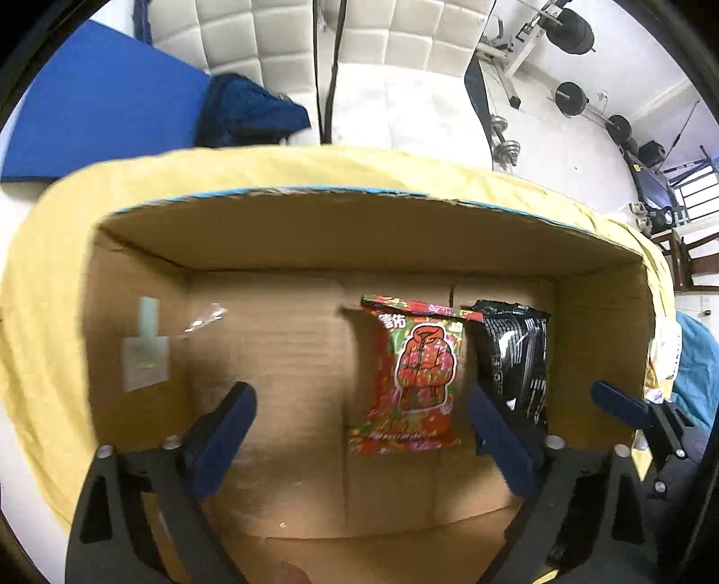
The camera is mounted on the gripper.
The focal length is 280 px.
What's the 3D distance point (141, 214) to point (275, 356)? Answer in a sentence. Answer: Going straight from point (141, 214) to point (275, 356) covers 0.135 meters.
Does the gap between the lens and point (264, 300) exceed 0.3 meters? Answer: no
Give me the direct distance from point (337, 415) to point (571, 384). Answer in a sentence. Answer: The distance separating point (337, 415) and point (571, 384) is roughly 0.205 meters.
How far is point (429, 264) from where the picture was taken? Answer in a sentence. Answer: The range from the camera to point (429, 264) is 0.192 meters.
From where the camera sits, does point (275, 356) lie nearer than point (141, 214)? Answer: no
